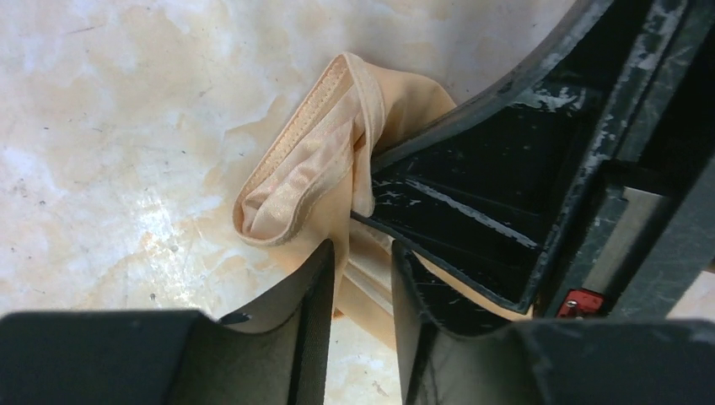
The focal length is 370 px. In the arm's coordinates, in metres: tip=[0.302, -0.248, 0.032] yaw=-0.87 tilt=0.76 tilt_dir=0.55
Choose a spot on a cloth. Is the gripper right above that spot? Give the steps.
Cloth: pixel (368, 105)
Going straight down, the gripper lands at: (362, 248)
Offset right in the image: about 0.000 m
Offset up in the image: about 0.055 m
Image right, in the arm's axes = (cos(yaw), sin(yaw)) = (cos(-0.87), sin(-0.87)) = (0.645, -0.764)
Image up, in the arm's axes = (-sin(yaw), cos(yaw)) = (0.764, 0.645)
Move = offset right * image right + offset up * image up = 0.000 * (0.645, -0.764) + 0.055 * (0.764, 0.645) = (0.042, 0.035) m
New position = tip + move = (0.302, -0.248) + (0.042, 0.035) = (0.344, -0.213) m
Distance to move = sqrt(0.042^2 + 0.035^2) = 0.055 m
Lined up (within 0.02 m)? 0.055 >= 0.02, so no
